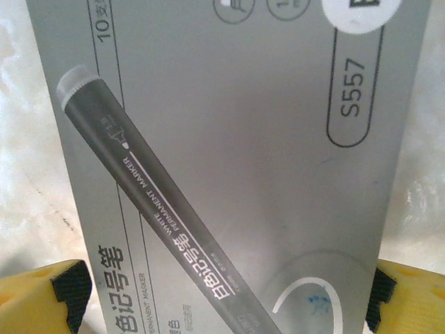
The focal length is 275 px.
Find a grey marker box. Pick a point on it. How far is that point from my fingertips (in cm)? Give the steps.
Where the fingertips would meet: pixel (224, 273), depth ≈ 9.3 cm
Grey marker box: pixel (229, 139), depth ≈ 6.2 cm
Ahead = object depth - fingertip depth = 6.2 - 9.3 = -3.1 cm
Right of the fingertips ≈ 0.1 cm
Down from the fingertips ≈ -4.2 cm
Total distance = √(ahead² + right² + down²) = √((-3.1)² + 0.1² + (-4.2)²) = 5.2 cm
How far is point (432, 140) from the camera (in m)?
0.086
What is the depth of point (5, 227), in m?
0.135
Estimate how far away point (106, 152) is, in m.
0.068
